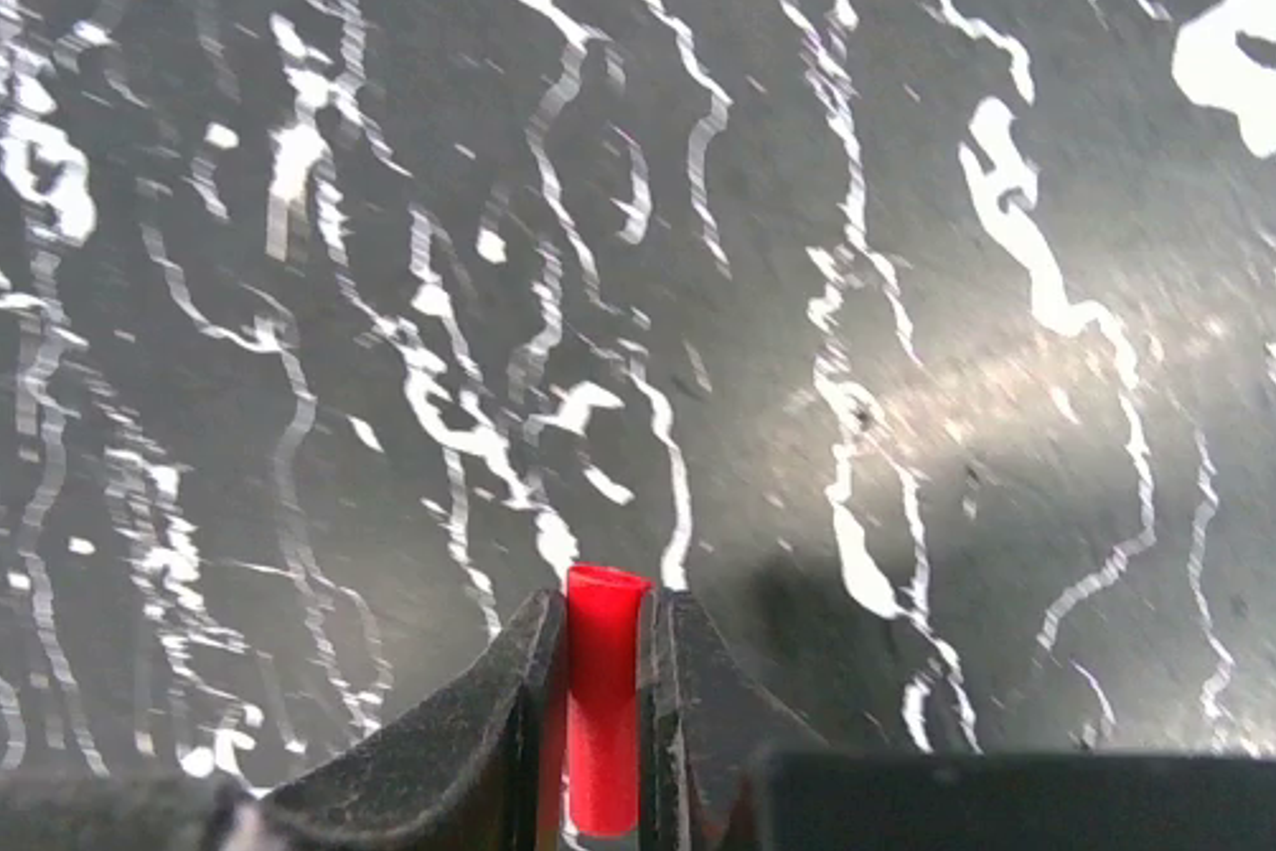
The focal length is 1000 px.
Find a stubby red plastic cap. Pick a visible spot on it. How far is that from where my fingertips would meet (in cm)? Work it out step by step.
Where the fingertips would meet: pixel (608, 607), depth ≈ 14.9 cm
Stubby red plastic cap: pixel (606, 598), depth ≈ 13.9 cm
Ahead = object depth - fingertip depth = 13.9 - 14.9 = -1.0 cm
Right of the fingertips ≈ 0.0 cm
Down from the fingertips ≈ -0.2 cm
Total distance = sqrt(ahead^2 + right^2 + down^2) = sqrt((-1.0)^2 + 0.0^2 + (-0.2)^2) = 1.0 cm
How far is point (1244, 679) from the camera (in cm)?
20.5
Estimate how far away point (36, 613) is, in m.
0.30
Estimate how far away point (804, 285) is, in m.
0.23
